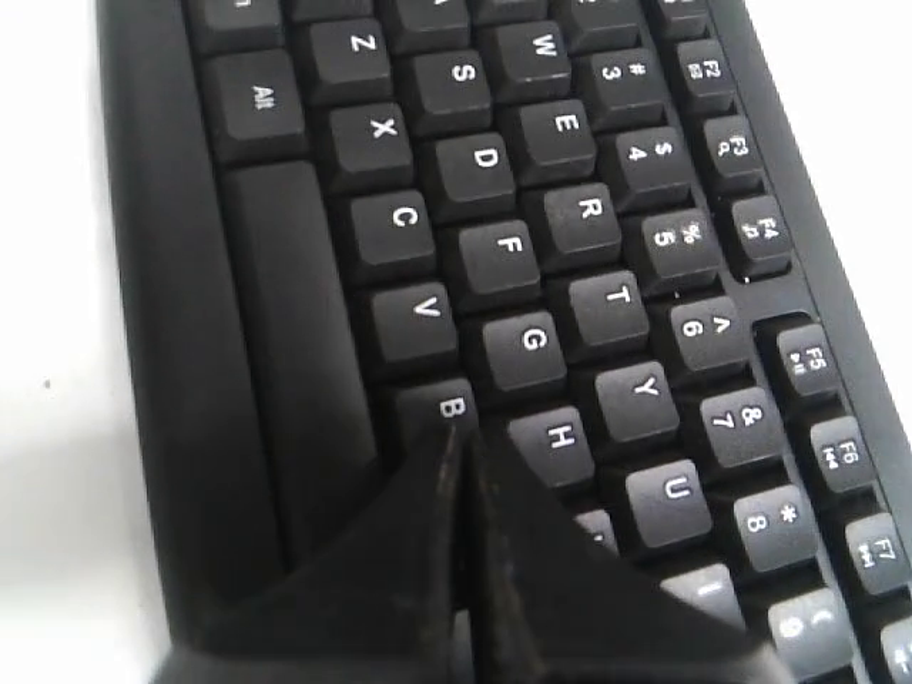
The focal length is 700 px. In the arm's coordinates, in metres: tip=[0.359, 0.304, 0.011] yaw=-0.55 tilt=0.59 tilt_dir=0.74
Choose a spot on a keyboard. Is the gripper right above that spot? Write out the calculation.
Keyboard: at (523, 224)
Spot straight below the gripper: (459, 508)
Gap right in the image ≈ 0.011 m
Gap up in the image ≈ 0.054 m
Image right, in the arm's axes = (cos(yaw), sin(yaw)) = (cos(-0.55), sin(-0.55)) = (0.853, -0.523)
Image up, in the arm's axes = (-sin(yaw), cos(yaw)) = (0.523, 0.853)
Move = gap right × image right + gap up × image up = 0.011 × (0.853, -0.523) + 0.054 × (0.523, 0.853) = (0.038, 0.040) m
New position = tip + move = (0.359, 0.304) + (0.038, 0.040) = (0.397, 0.344) m
Length of the move = √(0.038² + 0.040²) = 0.055 m
Lined up (within 0.02 m)? 0.055 ≥ 0.02, so no
